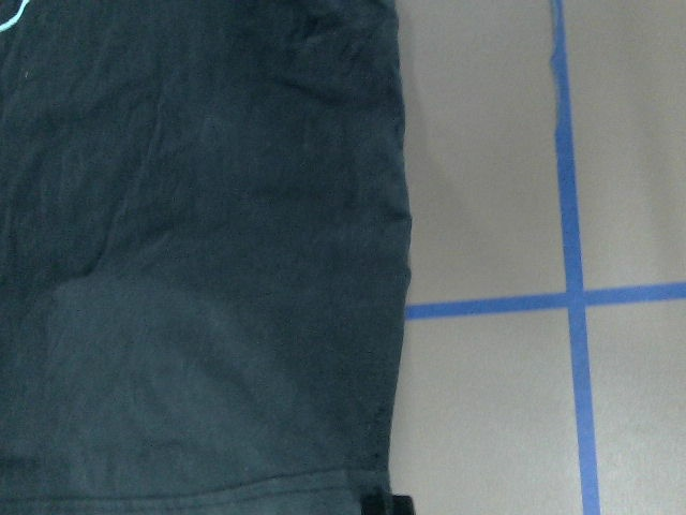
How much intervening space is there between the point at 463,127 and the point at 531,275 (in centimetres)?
10.0

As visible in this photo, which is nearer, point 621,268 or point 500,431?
point 621,268

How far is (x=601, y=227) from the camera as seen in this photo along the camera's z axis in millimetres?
293

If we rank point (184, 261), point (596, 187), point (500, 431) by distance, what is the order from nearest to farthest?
point (596, 187) < point (500, 431) < point (184, 261)

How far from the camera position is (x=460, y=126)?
1.003ft

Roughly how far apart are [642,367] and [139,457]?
0.33 metres

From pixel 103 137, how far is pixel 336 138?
178mm

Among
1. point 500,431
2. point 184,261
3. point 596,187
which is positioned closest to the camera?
point 596,187

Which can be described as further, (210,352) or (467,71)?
(210,352)

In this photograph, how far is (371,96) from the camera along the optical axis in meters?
0.31

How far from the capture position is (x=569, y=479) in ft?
1.01

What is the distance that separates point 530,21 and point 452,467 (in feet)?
0.92

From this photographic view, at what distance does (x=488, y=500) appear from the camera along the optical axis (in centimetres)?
32.2

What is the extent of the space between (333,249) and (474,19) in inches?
6.45

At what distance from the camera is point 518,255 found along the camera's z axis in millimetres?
306

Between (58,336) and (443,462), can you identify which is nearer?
(443,462)

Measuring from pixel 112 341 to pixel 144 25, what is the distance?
224 mm

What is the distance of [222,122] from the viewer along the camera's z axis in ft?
1.12

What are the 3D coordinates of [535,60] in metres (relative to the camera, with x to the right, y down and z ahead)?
(0.112, -0.115, 0.291)

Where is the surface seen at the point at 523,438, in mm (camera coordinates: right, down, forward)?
(113, 115, 313)

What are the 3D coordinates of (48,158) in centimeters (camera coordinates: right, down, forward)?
(-22.5, -7.4, 37.7)

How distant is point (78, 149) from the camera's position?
14.58 inches

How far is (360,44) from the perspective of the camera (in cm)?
30.9
